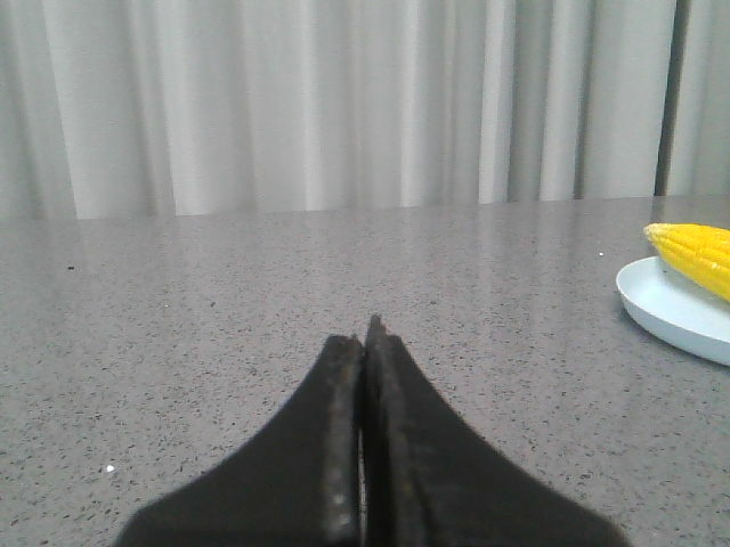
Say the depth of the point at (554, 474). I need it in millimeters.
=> 249 millimeters.
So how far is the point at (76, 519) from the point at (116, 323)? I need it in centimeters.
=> roughly 20.5 centimeters
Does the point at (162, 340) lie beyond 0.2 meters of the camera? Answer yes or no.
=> Yes
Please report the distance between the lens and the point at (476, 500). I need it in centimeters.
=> It's roughly 6.3 centimeters from the lens.
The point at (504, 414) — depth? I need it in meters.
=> About 0.293 meters from the camera.
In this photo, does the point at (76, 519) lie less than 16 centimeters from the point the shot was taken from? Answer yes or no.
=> No
